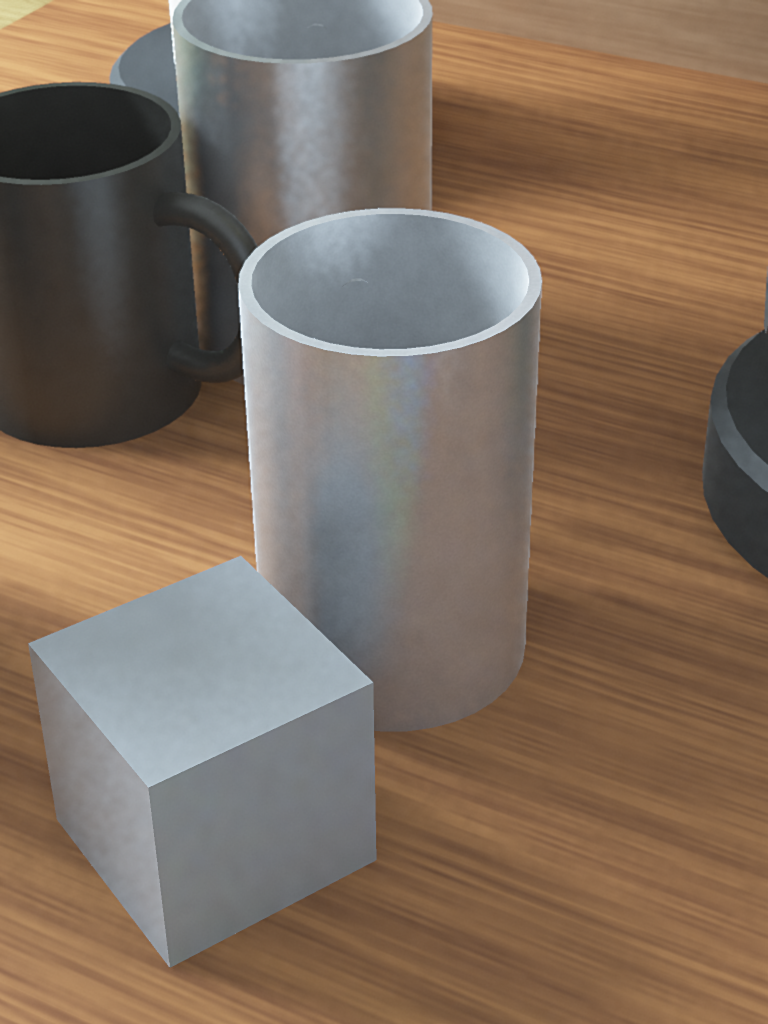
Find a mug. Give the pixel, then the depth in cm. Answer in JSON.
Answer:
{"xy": [397, 447], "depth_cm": 41.7}

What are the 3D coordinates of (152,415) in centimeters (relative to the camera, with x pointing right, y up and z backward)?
(-7.3, 3.0, -57.8)

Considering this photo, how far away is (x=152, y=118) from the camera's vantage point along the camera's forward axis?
0.573m

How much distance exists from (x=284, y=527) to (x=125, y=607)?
0.046 m

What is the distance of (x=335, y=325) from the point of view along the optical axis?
47.3cm

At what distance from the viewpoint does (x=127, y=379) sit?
1.856ft

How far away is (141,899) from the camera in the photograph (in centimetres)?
40.8

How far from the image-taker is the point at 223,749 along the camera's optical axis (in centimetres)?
38.4

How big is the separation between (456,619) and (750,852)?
89 mm

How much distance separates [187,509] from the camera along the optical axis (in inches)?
21.59

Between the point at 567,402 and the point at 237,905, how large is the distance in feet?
0.784

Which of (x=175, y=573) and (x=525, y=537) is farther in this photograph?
(x=175, y=573)

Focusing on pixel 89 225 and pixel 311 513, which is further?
pixel 89 225

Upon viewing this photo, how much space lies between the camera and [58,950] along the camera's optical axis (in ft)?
1.353

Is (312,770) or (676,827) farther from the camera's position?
(676,827)

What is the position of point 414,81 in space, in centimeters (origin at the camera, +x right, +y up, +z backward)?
(0.9, 13.0, -55.5)

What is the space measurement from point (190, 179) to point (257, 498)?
0.537ft

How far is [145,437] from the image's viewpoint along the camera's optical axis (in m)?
0.580
